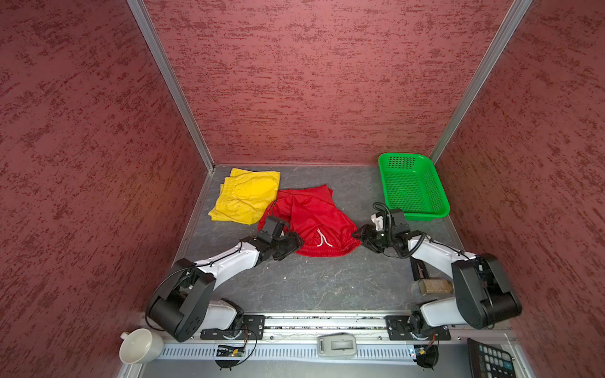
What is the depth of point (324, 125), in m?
1.06
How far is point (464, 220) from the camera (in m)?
0.99
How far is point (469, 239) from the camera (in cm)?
96.1
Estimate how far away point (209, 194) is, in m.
1.16
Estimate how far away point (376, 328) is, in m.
0.77
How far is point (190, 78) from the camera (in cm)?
91.0
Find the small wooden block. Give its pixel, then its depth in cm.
(426, 286), 80.0 cm
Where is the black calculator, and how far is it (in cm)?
(485, 361), 68.1 cm
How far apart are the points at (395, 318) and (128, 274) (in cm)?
87.0
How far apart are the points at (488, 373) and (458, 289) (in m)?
0.42
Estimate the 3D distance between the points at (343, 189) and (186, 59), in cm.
85.1
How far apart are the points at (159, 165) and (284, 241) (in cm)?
54.9
